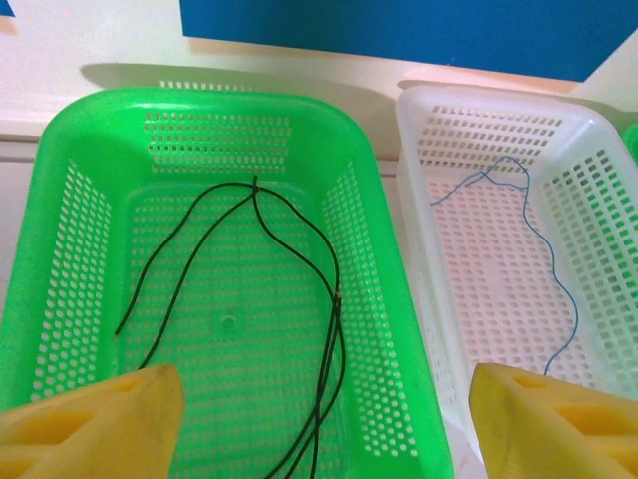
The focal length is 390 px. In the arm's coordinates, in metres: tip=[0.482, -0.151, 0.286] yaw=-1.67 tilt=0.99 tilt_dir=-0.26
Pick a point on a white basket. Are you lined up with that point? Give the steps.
White basket: at (419, 200)
Spot straight below the gripper: (251, 440)
Error right in the picture ≈ 0.119 m
Error up in the picture ≈ 0.176 m
Picture right, in the arm's axes = (cos(yaw), sin(yaw)) = (cos(-1.67), sin(-1.67)) = (-0.099, -0.995)
Picture up, in the arm's axes = (-sin(yaw), cos(yaw)) = (0.995, -0.099)
Move = error right × picture right + error up × picture up = 0.119 × (-0.099, -0.995) + 0.176 × (0.995, -0.099) = (0.163, -0.136) m
New position = tip + move = (0.482, -0.151) + (0.163, -0.136) = (0.645, -0.287) m
Distance to move = √(0.163² + (-0.136)²) = 0.212 m
Lined up (within 0.02 m)? 0.212 ≥ 0.02, so no
